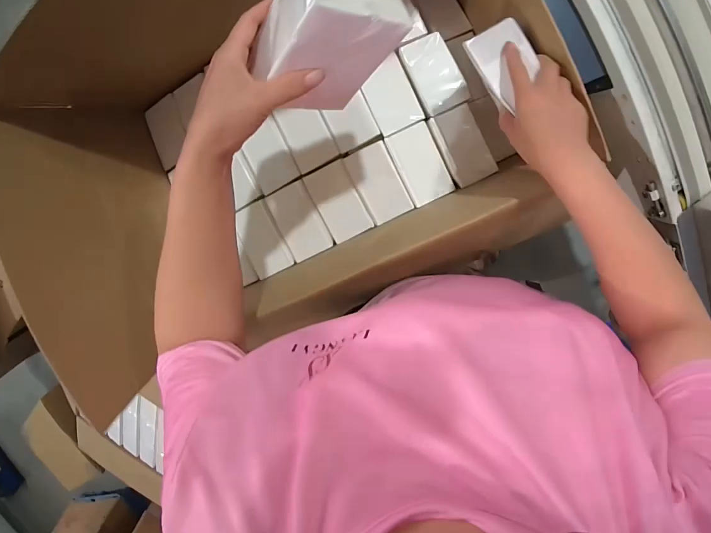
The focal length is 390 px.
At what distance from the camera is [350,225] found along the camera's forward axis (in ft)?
1.998

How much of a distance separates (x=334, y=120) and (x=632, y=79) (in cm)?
42.4

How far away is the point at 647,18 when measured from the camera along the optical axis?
29.0 centimetres

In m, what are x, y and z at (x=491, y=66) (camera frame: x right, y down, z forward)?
(0.142, -0.222, 0.367)

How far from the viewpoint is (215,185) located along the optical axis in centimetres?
29.3

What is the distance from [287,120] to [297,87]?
55.4cm

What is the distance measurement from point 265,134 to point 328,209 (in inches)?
6.18

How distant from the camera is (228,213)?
0.327m

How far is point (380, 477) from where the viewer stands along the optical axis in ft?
0.603

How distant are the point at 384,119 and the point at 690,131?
17.15 inches

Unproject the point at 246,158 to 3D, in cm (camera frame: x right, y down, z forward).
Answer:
(-18.1, -16.6, 59.1)

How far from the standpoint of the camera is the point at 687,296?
0.242 metres

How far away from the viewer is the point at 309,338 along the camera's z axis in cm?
31.0

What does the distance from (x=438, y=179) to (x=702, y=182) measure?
0.396m

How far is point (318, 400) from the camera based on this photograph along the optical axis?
232 millimetres

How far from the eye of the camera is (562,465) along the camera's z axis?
6.57 inches

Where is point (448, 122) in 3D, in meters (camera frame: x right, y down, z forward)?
(0.130, -0.209, 0.525)

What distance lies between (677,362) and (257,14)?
0.446m
